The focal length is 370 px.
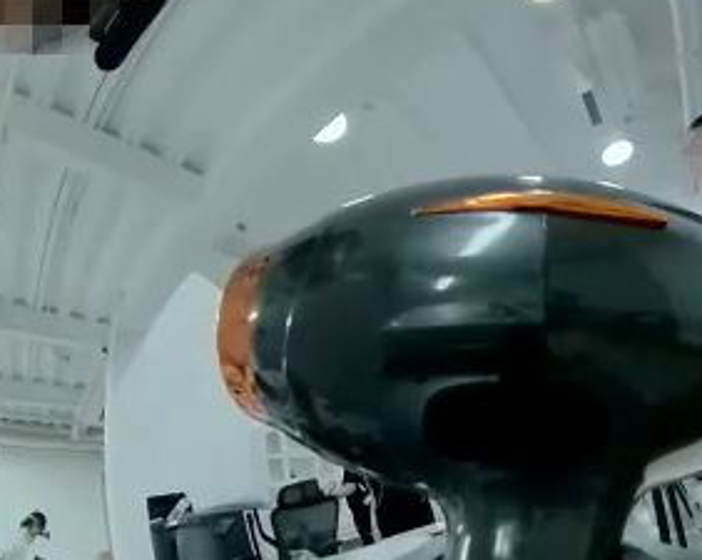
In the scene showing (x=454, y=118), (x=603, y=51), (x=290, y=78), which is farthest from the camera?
(x=454, y=118)

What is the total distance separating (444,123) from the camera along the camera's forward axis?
17.025 feet

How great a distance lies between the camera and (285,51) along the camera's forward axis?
1.567 metres

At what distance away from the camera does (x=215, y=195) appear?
6.899ft

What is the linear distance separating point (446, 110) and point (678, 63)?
309.8cm

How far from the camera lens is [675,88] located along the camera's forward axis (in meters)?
3.789

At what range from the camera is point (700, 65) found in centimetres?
304.6

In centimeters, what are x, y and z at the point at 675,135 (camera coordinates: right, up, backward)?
(475.1, 265.0, -435.9)

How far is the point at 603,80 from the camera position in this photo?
4.081 metres

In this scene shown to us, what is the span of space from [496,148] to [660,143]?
2747 millimetres

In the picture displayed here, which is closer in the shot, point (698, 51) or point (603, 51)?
point (698, 51)

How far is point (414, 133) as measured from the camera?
17.578 feet

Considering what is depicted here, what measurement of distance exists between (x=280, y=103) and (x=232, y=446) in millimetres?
3196

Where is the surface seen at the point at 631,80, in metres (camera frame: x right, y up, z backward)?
(3.420, 2.986, -3.970)

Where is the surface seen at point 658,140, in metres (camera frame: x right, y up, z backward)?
(4.548, 2.556, -4.561)

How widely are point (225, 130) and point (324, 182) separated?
4.272 meters

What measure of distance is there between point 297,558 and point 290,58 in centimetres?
269.4

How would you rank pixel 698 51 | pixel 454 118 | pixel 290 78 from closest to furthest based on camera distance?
pixel 290 78
pixel 698 51
pixel 454 118

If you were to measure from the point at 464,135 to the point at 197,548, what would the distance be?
557.2 centimetres

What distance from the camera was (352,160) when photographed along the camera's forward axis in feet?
18.962

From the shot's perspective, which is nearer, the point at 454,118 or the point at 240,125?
the point at 240,125

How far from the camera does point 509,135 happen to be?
5260mm

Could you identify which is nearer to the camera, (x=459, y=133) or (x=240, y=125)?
(x=240, y=125)
